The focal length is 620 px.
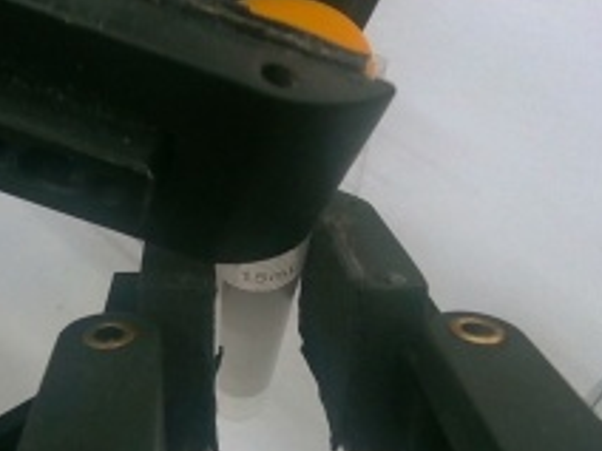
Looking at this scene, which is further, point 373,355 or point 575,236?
point 575,236

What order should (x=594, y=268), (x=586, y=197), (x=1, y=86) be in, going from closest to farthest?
(x=1, y=86) < (x=594, y=268) < (x=586, y=197)

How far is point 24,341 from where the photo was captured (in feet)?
0.707

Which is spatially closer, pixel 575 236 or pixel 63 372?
pixel 63 372

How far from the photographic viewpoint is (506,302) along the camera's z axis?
248 millimetres

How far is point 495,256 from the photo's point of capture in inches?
10.33

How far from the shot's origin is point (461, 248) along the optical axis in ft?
0.865

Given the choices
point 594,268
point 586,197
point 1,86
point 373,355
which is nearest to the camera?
point 1,86

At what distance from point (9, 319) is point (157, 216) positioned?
184 millimetres

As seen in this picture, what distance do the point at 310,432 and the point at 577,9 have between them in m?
0.306

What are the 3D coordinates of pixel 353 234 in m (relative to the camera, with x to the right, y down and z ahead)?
(0.007, 0.001, 0.090)

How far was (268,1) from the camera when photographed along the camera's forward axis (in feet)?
0.267

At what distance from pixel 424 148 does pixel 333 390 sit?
22.8 cm

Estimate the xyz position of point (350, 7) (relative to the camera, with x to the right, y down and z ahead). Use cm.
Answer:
(0.6, -3.0, 8.7)

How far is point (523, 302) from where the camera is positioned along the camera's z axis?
0.249 meters

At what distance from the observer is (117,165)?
6.0cm

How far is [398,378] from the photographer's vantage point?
82 mm

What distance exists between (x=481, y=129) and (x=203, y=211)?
0.267m

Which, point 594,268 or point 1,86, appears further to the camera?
point 594,268

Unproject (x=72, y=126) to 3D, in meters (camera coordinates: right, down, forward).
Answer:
(-0.023, -0.010, 0.059)

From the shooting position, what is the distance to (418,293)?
0.079 meters

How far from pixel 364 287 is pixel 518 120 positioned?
0.870ft

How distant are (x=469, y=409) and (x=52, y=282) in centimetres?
20.4
